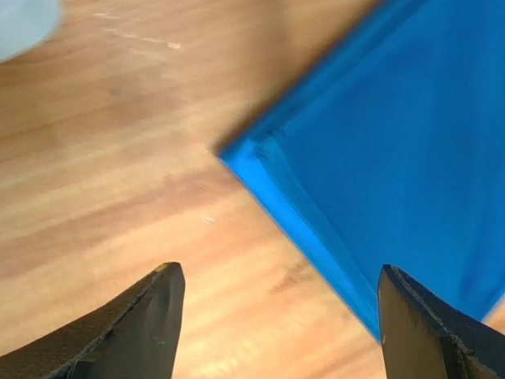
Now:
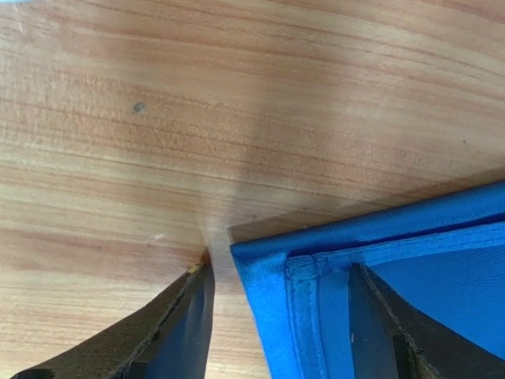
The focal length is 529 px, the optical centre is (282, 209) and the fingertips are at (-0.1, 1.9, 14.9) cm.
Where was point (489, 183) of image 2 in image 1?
[349, 30]
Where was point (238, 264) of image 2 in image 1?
[227, 164]
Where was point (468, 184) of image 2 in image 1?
[339, 36]
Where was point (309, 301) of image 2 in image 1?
[284, 167]
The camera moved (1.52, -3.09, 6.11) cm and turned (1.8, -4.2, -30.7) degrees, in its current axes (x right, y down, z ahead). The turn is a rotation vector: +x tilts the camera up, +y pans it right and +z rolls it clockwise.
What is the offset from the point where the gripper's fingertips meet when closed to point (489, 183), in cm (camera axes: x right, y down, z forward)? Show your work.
Same point in image 1: (349, 30)
Lens distortion: small
Without the rotation = (349, 30) rotated by (-1.8, 4.2, 30.7) degrees = (465, 114)
Parallax in y = 114 - 183 = -69 px
Pixels from centre = 114 - 209 = -95 px
Depth = (focal length * move down - pixels from centre * move ahead) / parallax = (529 * (-3.09) - (-95) * 6.11) / (-69) = (-1634.61 - (-580.45)) / (-69) = -1054.16 / (-69) = 15.3 cm
Right of the camera = (x - centre x) * depth / focal length = (489 - 282) * 15.3 / 529 = 6.0 cm
Down from the camera = (y - centre y) * depth / focal length = (183 - 209) * 15.3 / 529 = -0.8 cm
Offset = (right, down, depth) - fingertips = (6.0, -0.8, 15.3) - (-0.1, 1.9, 14.9) = (6.1, -2.7, 0.4) cm
Would the fingertips close on that exact spot? no
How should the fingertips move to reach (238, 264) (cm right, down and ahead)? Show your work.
Same point in image 1: (227, 164)
Lens distortion: small
Without the rotation = (227, 164) rotated by (-1.8, 4.2, 30.7) degrees = (290, 169)
Parallax in y = 169 - 264 = -95 px
Pixels from centre = 169 - 209 = -40 px
Depth = (focal length * move down - pixels from centre * move ahead) / parallax = (529 * (-3.09) - (-40) * 6.11) / (-95) = (-1634.61 - (-244.4)) / (-95) = -1390.21 / (-95) = 14.6 cm
Right of the camera = (x - centre x) * depth / focal length = (238 - 282) * 14.6 / 529 = -1.2 cm
Down from the camera = (y - centre y) * depth / focal length = (264 - 209) * 14.6 / 529 = 1.5 cm
Offset = (right, down, depth) - fingertips = (-1.2, 1.5, 14.6) - (-0.1, 1.9, 14.9) = (-1.1, -0.4, -0.3) cm
Would the fingertips close on that exact spot? yes
